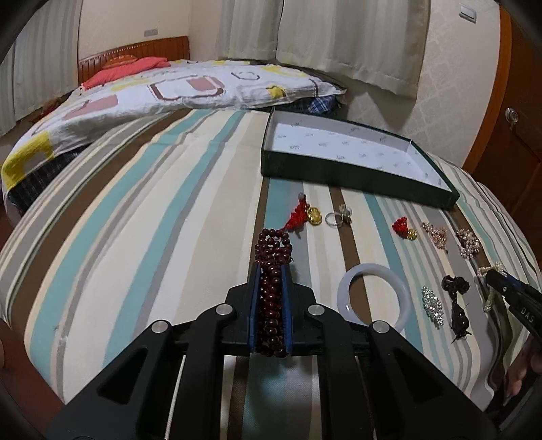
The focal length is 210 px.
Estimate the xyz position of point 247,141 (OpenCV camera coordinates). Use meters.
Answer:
(-0.037, -0.123, 0.321)

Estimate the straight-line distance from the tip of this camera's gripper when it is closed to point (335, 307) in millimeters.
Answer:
60

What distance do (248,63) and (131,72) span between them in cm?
112.7

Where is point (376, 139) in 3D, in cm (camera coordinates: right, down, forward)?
(23.5, -17.4, 39.8)

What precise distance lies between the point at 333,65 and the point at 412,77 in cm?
39.1

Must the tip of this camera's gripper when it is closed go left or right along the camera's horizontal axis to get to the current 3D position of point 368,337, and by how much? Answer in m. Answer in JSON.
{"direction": "right", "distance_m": 0.036}

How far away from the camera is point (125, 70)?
3.879ft

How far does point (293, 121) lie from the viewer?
0.394m

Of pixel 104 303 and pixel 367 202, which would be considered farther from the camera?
pixel 367 202

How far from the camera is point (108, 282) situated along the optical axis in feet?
0.421

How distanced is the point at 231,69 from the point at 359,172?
87.8 centimetres

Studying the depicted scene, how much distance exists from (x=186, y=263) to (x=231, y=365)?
0.087 m

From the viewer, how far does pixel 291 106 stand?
0.805m

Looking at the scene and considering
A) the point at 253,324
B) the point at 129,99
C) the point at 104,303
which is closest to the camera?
the point at 253,324

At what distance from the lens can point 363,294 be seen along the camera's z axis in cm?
15.1

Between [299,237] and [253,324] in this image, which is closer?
[253,324]

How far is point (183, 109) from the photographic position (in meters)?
0.463

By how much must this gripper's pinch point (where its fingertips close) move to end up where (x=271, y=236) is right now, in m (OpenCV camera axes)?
(0.001, -0.022, 0.012)

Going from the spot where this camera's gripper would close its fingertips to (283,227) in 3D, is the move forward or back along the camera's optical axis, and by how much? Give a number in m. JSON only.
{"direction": "forward", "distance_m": 0.062}

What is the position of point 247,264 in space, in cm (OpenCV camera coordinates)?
(-1.8, 3.7, 16.4)

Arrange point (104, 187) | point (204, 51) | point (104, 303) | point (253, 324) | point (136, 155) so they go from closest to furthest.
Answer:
point (253, 324), point (104, 303), point (104, 187), point (136, 155), point (204, 51)

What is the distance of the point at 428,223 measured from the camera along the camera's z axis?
0.223 m

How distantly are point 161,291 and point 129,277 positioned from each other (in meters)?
0.034

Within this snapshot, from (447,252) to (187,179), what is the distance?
34.3 centimetres

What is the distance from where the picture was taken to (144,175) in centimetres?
23.4

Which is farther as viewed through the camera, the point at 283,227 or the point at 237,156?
the point at 237,156

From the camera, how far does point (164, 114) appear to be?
44.2cm
